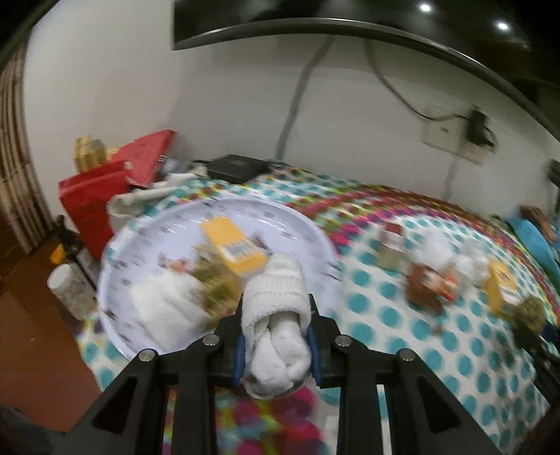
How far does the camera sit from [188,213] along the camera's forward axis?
0.966 ft

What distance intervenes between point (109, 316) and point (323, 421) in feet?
0.655

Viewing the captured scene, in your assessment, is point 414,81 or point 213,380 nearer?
point 213,380

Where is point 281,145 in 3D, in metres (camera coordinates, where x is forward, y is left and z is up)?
(0.443, -0.012, 0.213)

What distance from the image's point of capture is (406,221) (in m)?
0.313

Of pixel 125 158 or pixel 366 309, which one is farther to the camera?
pixel 125 158

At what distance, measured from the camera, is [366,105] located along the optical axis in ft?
1.099

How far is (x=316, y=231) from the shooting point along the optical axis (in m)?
0.243

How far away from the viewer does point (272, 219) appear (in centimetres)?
29.2

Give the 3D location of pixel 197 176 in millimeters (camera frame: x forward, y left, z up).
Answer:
(401, 159, 133)

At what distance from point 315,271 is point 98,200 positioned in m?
0.383

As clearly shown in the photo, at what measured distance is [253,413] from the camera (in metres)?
0.118

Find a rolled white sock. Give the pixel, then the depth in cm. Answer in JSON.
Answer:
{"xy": [277, 326], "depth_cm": 9.0}

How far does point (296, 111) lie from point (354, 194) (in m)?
0.209

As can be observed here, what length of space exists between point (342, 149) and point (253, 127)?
0.201m

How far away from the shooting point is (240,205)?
308 mm

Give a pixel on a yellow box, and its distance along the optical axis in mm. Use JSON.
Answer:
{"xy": [235, 245], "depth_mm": 184}

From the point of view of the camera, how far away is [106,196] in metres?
0.289

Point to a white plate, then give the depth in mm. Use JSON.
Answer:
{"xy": [301, 224], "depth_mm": 263}

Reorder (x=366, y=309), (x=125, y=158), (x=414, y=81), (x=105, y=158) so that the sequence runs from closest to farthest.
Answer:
(x=366, y=309) < (x=414, y=81) < (x=105, y=158) < (x=125, y=158)
